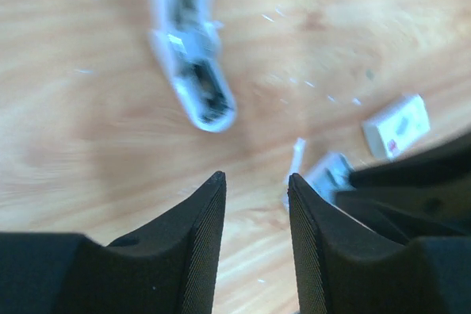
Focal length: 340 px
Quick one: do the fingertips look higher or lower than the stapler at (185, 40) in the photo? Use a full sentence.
In the photo, the fingertips appear lower than the stapler at (185, 40).
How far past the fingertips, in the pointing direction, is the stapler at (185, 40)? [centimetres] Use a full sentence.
The forward distance from the fingertips along the approach axis to the stapler at (185, 40) is 7.2 centimetres.
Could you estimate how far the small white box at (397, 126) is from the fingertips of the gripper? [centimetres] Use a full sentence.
The straight-line distance between the gripper tips and the small white box at (397, 126) is 16.3 centimetres.
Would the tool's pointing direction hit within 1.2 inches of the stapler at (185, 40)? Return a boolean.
false
